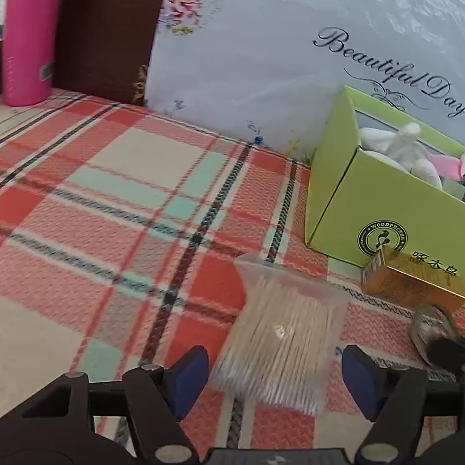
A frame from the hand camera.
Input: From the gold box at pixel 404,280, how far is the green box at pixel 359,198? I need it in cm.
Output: 7 cm
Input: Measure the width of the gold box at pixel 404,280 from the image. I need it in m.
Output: 0.04 m
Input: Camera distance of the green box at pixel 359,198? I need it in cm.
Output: 22 cm
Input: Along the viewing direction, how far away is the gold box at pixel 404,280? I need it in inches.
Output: 9 in
